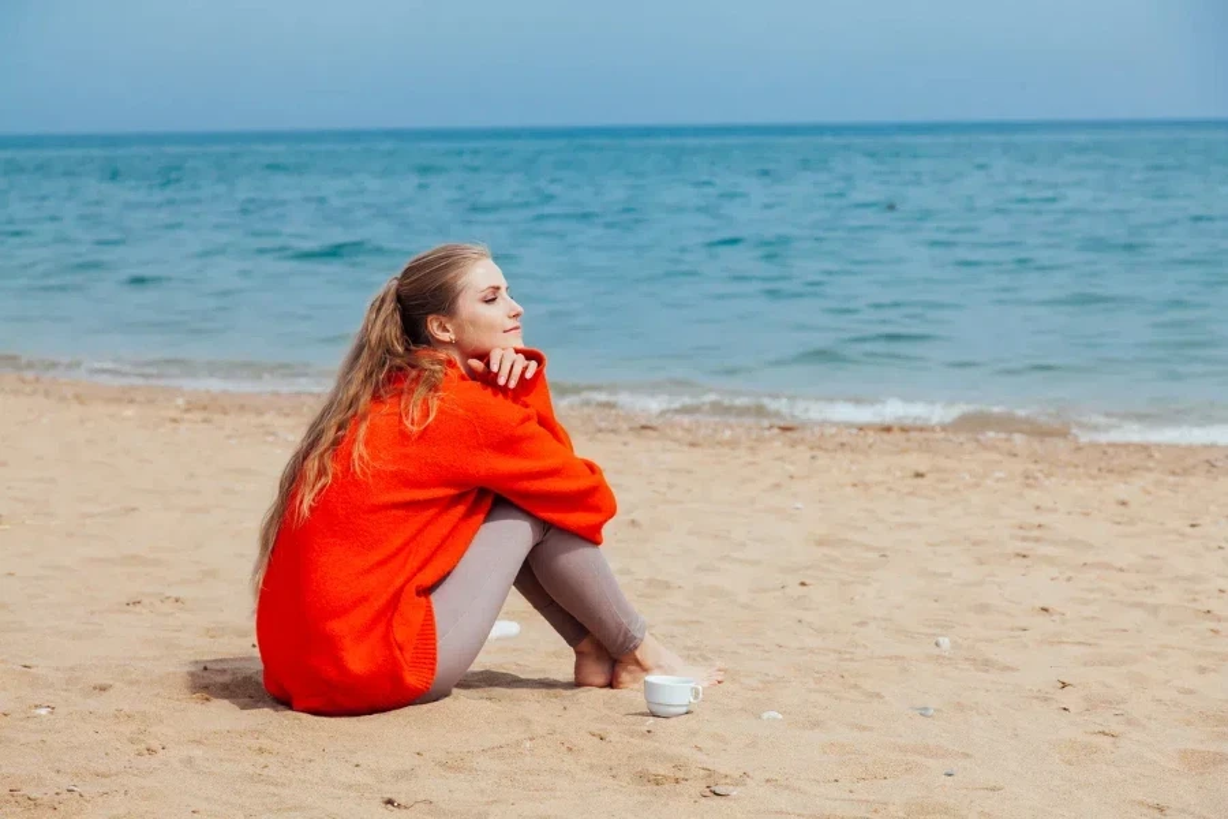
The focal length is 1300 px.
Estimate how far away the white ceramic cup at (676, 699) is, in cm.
349.6
